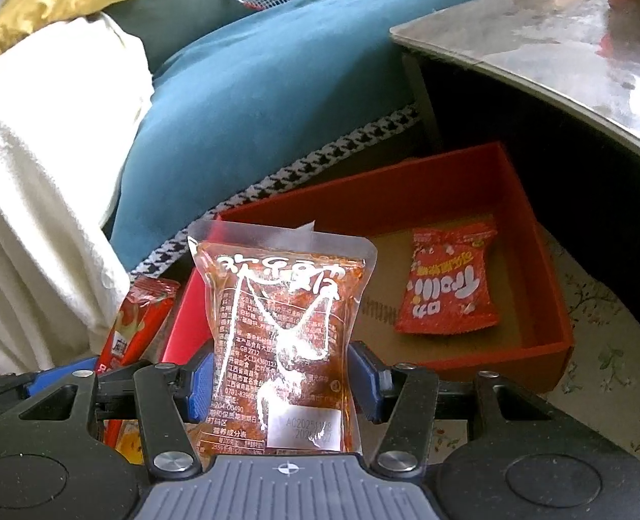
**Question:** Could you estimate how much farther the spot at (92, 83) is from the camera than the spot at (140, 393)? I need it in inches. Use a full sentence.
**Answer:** Behind the spot at (140, 393), at a greater camera distance, sits the spot at (92, 83), by 12.8 inches.

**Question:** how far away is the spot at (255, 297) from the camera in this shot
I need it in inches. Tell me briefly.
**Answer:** The spot at (255, 297) sits 5.6 inches from the camera.

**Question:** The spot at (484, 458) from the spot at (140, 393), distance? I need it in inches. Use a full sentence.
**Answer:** Between the spot at (484, 458) and the spot at (140, 393), the distance is 2.9 inches.

